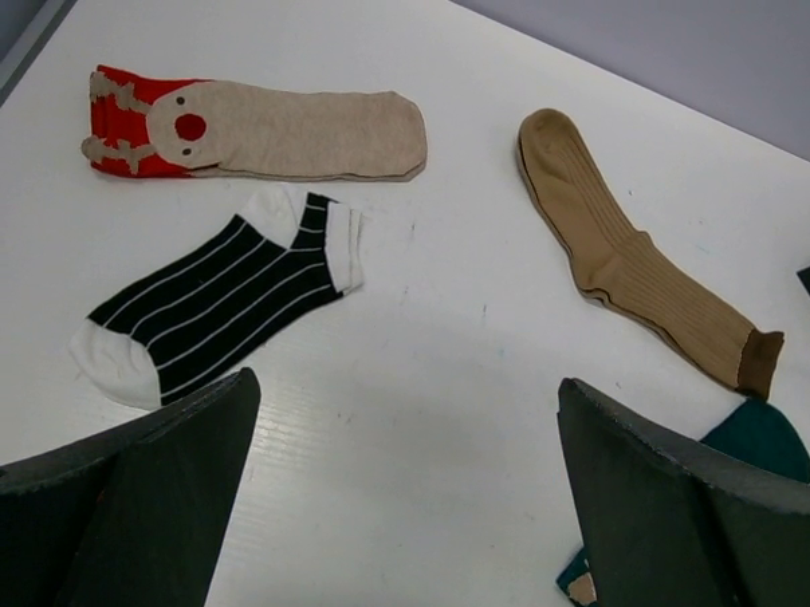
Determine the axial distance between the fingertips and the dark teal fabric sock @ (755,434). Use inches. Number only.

5.1

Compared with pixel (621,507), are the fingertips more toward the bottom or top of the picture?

top

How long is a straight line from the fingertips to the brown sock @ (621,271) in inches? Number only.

13.9

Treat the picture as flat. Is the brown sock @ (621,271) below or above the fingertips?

above

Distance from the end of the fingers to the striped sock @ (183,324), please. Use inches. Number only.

9.5

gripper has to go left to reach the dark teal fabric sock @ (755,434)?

no

